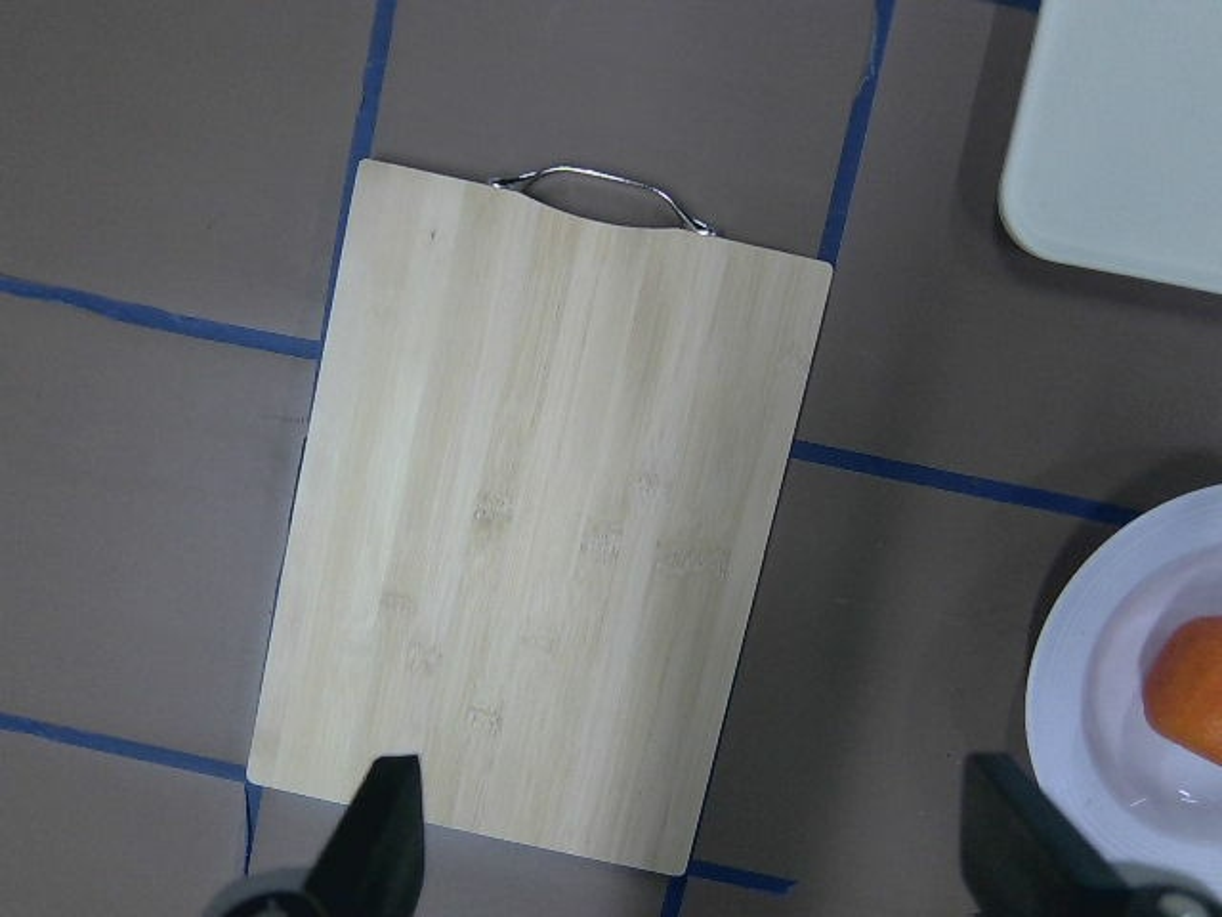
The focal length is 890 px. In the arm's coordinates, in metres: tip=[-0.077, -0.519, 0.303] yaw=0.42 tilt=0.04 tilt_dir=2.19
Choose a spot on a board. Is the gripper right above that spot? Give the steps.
Board: at (558, 402)
Spot straight below the gripper: (649, 531)
Gap right in the picture ≈ -0.045 m
Gap up in the picture ≈ 0.067 m
Picture right, in the arm's axes = (cos(yaw), sin(yaw)) = (cos(0.42), sin(0.42)) = (0.913, 0.408)
Picture up, in the arm's axes = (-sin(yaw), cos(yaw)) = (-0.408, 0.913)
Move = gap right × picture right + gap up × picture up = -0.045 × (0.913, 0.408) + 0.067 × (-0.408, 0.913) = (-0.068, 0.043) m
New position = tip + move = (-0.077, -0.519) + (-0.068, 0.043) = (-0.145, -0.476) m
Length of the move = √((-0.068)² + 0.043²) = 0.080 m
Lined up (within 0.02 m)? 0.080 ≥ 0.02, so no
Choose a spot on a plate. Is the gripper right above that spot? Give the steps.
Plate: at (1138, 793)
Spot straight below the gripper: (649, 531)
Gap right in the picture ≈ 0.251 m
Gap up in the picture ≈ -0.142 m
Picture right, in the arm's axes = (cos(yaw), sin(yaw)) = (cos(0.42), sin(0.42)) = (0.913, 0.408)
Picture up, in the arm's axes = (-sin(yaw), cos(yaw)) = (-0.408, 0.913)
Move = gap right × picture right + gap up × picture up = 0.251 × (0.913, 0.408) + (-0.142) × (-0.408, 0.913) = (0.287, -0.027) m
New position = tip + move = (-0.077, -0.519) + (0.287, -0.027) = (0.210, -0.546) m
Length of the move = √(0.287² + (-0.027)²) = 0.288 m
Lined up (within 0.02 m)? 0.288 ≥ 0.02, so no
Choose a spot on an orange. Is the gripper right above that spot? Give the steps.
Orange: at (1180, 696)
Spot straight below the gripper: (649, 531)
Gap right in the picture ≈ 0.263 m
Gap up in the picture ≈ -0.086 m
Picture right, in the arm's axes = (cos(yaw), sin(yaw)) = (cos(0.42), sin(0.42)) = (0.913, 0.408)
Picture up, in the arm's axes = (-sin(yaw), cos(yaw)) = (-0.408, 0.913)
Move = gap right × picture right + gap up × picture up = 0.263 × (0.913, 0.408) + (-0.086) × (-0.408, 0.913) = (0.275, 0.029) m
New position = tip + move = (-0.077, -0.519) + (0.275, 0.029) = (0.198, -0.490) m
Length of the move = √(0.275² + 0.029²) = 0.277 m
Lined up (within 0.02 m)? 0.277 ≥ 0.02, so no
